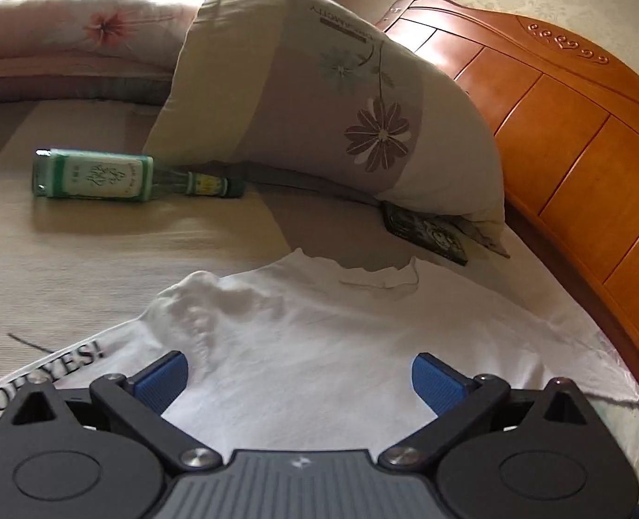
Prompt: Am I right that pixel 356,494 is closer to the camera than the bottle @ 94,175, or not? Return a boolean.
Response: true

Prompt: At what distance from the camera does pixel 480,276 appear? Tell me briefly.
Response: 53.1 cm.

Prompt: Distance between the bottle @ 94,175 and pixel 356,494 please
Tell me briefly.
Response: approx 34.5 cm

